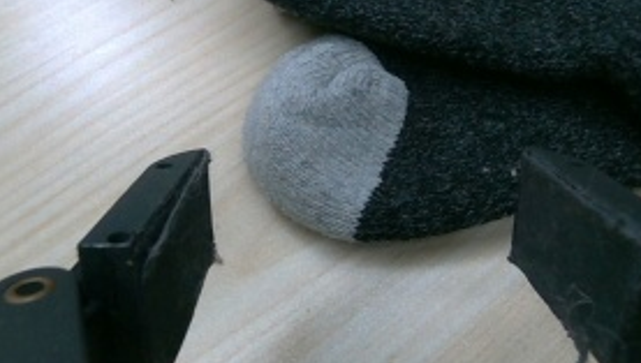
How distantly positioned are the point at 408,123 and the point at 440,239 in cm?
3.8

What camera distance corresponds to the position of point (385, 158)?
6.22 inches

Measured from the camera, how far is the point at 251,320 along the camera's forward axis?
0.150 metres

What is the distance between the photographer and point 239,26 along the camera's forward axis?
21.3 cm

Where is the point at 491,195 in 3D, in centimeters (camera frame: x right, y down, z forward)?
(5.1, 0.4, 14.9)

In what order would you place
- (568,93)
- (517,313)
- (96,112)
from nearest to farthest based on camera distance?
(517,313), (568,93), (96,112)

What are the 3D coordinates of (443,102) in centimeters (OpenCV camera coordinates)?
(4.2, -2.7, 16.9)

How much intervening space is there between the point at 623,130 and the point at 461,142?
2.05 inches

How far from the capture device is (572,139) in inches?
6.17

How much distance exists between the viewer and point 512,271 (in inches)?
5.85

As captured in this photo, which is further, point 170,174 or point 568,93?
point 568,93

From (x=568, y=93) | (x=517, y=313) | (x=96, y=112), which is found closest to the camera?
(x=517, y=313)

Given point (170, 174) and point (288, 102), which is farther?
point (288, 102)

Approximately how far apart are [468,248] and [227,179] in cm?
8.3

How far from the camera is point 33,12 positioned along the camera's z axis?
0.234 metres

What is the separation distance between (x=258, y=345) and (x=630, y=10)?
0.157 metres

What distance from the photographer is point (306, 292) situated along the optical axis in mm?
152

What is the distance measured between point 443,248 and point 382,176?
2.8 centimetres

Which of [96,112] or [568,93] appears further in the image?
[96,112]

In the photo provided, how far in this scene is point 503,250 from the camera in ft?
0.498

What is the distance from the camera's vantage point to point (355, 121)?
0.160 metres

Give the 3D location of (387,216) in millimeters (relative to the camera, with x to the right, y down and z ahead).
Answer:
(20, 10, 150)

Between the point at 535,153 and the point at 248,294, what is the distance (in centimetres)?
9.5
